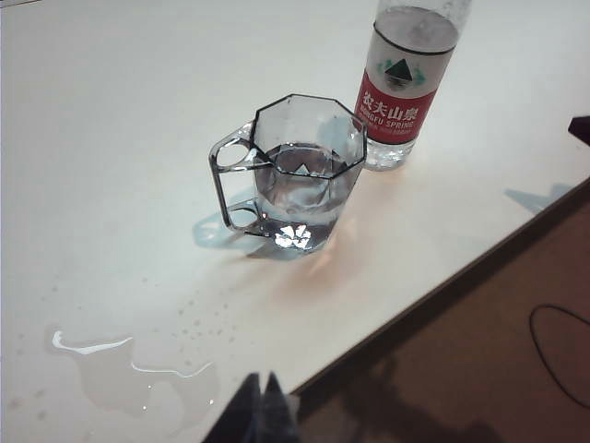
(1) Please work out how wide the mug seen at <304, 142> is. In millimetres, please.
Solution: 93 millimetres
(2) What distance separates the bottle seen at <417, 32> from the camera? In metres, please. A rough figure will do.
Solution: 0.31 metres
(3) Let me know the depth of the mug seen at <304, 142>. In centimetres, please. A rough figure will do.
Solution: 33 centimetres
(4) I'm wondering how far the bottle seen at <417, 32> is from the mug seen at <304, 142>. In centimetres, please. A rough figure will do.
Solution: 11 centimetres
